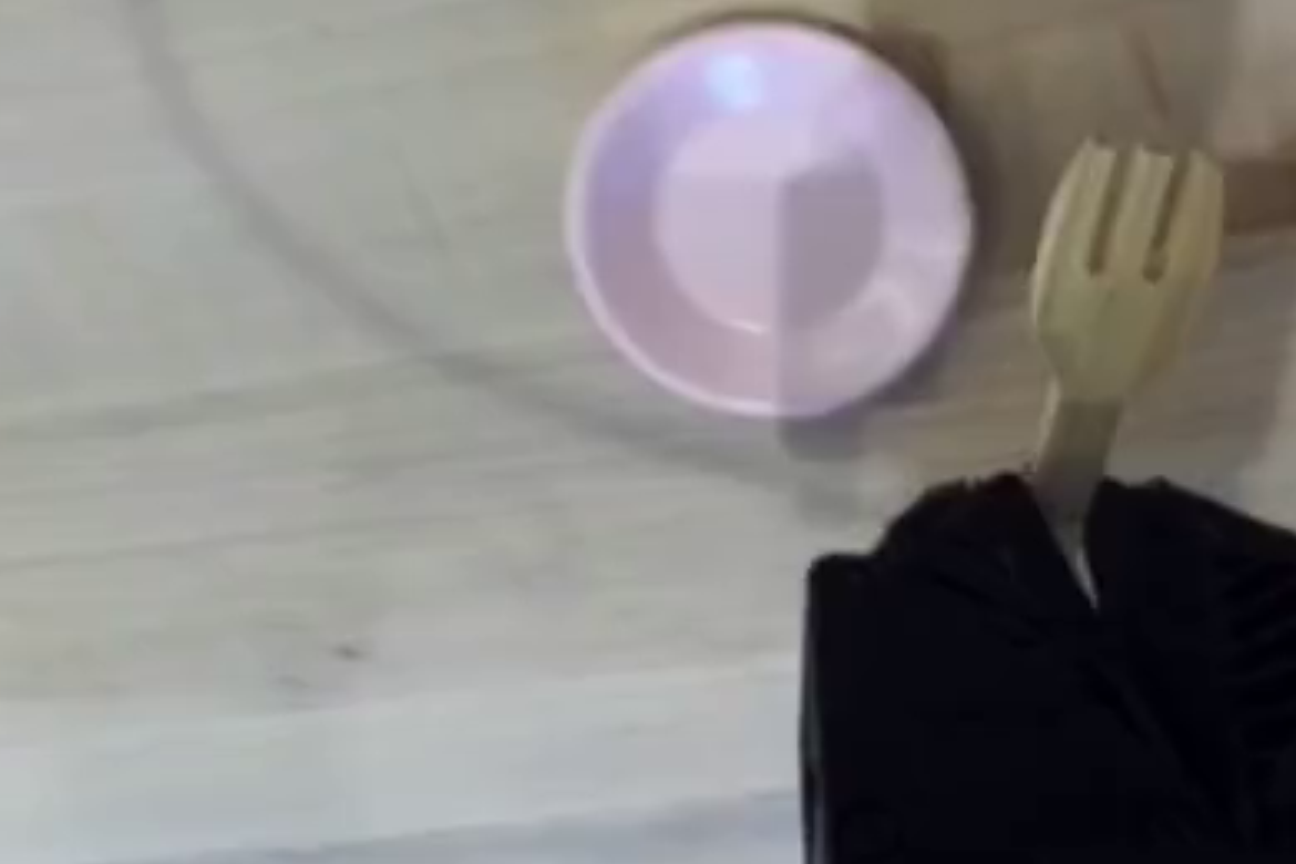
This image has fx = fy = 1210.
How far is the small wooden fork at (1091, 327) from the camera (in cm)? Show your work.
Actual span ≈ 2.3 cm
Edge pixels: (1032, 302), (1163, 358)
Span in pixels = √((1163 − 1032)² + (358 − 302)²) = 142 px
Distance = focal length × actual span / span in pixels = 1210 × 2.3 / 142 = 19.6 cm
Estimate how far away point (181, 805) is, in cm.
33.6
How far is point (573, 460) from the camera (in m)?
0.278
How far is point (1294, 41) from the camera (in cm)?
22.9
